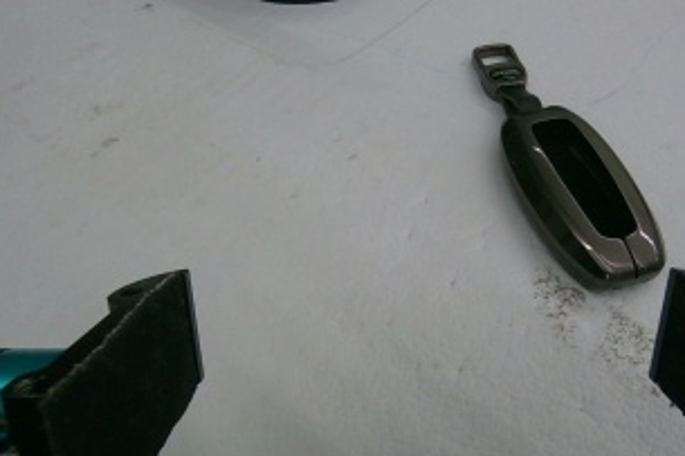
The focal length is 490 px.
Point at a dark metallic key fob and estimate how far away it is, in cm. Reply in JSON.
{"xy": [582, 198], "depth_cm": 17.5}
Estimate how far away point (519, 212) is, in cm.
19.3
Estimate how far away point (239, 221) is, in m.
0.204
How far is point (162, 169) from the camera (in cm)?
22.8
